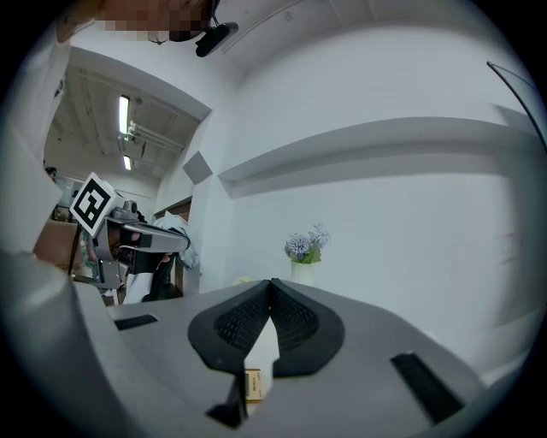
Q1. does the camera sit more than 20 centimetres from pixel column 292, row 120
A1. Yes.

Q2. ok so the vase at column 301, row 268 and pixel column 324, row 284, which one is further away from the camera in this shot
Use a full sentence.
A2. When the vase at column 301, row 268 and pixel column 324, row 284 are compared by camera distance, the farther is pixel column 324, row 284.

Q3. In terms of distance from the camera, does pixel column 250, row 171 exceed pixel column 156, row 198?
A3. No.

